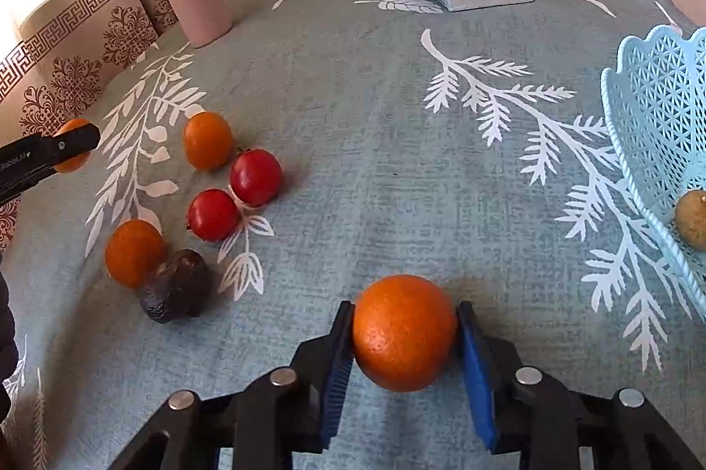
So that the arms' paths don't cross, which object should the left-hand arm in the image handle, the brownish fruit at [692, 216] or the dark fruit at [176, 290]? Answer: The dark fruit.
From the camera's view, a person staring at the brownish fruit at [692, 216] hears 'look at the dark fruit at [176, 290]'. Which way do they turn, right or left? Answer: Left.
